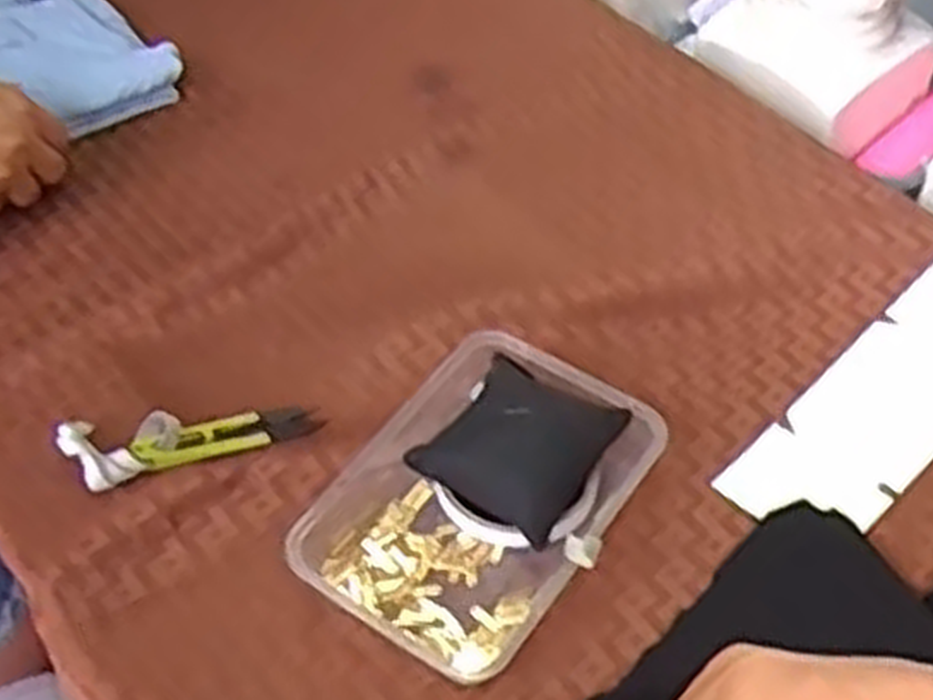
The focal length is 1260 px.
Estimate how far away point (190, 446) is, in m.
0.636
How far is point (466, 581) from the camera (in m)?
0.596
